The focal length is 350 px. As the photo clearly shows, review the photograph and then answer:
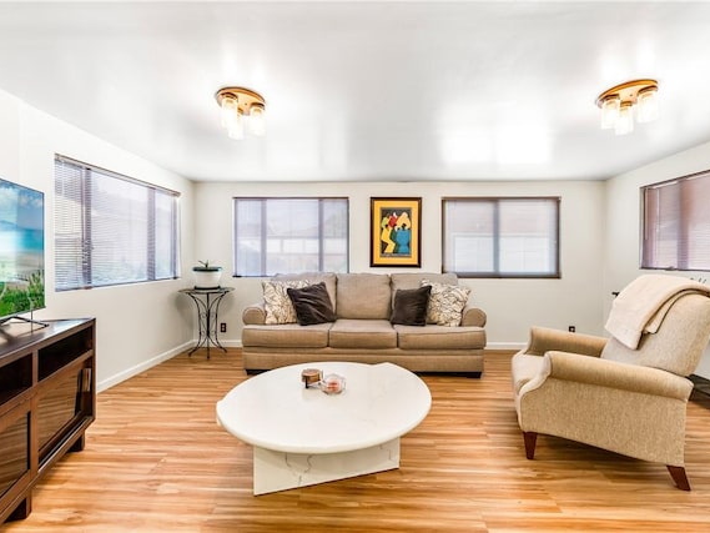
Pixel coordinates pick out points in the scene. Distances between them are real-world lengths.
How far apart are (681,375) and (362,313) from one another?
268 cm

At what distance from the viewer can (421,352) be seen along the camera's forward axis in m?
3.32

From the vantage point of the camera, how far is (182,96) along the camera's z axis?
6.87ft

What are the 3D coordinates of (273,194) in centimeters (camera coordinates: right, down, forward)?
(-103, -92, 440)

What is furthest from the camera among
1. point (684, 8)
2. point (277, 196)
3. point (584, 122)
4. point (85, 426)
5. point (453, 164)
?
point (277, 196)

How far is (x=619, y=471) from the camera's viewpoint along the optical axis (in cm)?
187

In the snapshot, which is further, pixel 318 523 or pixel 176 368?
pixel 176 368

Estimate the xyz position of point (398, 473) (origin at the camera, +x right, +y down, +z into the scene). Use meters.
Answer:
(0.23, 1.10, 1.84)

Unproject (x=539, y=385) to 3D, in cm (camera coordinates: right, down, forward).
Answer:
(102, 66, 192)

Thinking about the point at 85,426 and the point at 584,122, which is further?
the point at 584,122

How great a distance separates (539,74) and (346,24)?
1.08 m

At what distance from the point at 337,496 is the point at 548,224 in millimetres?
3995

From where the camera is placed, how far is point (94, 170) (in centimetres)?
291

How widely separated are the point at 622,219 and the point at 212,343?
5.12 m

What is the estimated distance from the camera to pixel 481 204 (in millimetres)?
4343

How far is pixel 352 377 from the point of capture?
220 centimetres

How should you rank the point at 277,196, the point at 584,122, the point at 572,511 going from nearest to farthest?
the point at 572,511, the point at 584,122, the point at 277,196

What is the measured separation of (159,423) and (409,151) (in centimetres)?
290

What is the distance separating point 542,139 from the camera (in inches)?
110

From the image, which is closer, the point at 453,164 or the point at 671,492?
the point at 671,492

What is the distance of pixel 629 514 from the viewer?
156 centimetres

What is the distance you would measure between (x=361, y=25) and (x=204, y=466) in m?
2.32

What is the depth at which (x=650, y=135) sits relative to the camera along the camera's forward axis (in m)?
2.73
